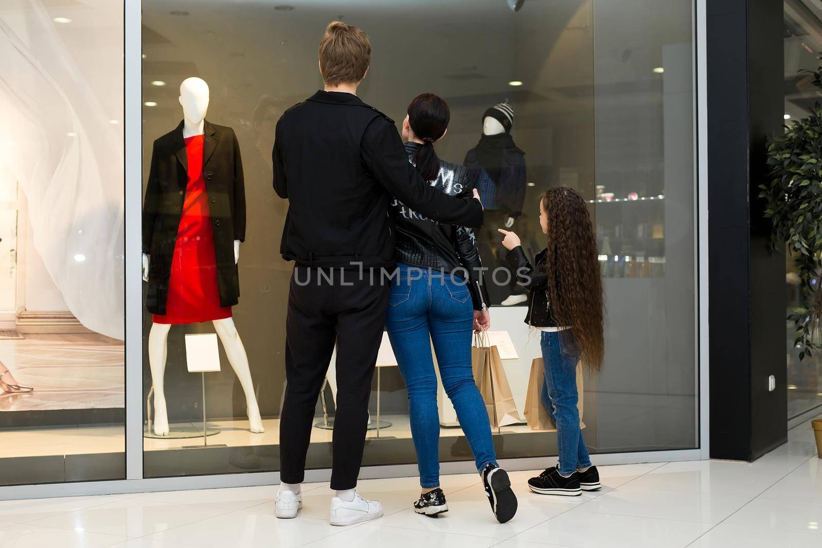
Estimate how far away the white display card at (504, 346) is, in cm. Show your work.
Edge pixels: (487, 331), (518, 358)
Real size ≈ 20.2 cm
Size in the image = sqrt((518 - 487)^2 + (358 - 331)^2) = 41 px
Focal length ≈ 760 px
Distance from the camera = focal length * real size / size in the image = 760 * 20.2 / 41 = 374.4 cm
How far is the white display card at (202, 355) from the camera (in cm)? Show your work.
Edge pixels: (202, 333), (202, 372)
Real size ≈ 17.4 cm
Size in the image = 372 - 333 = 39 px
Distance from the camera = focal length * real size / size in the image = 760 * 17.4 / 39 = 339.1 cm
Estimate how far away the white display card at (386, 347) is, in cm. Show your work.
Edge pixels: (384, 331), (386, 367)
Real size ≈ 16.7 cm
Size in the image = sqrt((386 - 384)^2 + (367 - 331)^2) = 36 px
Distance from the camera = focal length * real size / size in the image = 760 * 16.7 / 36 = 352.6 cm
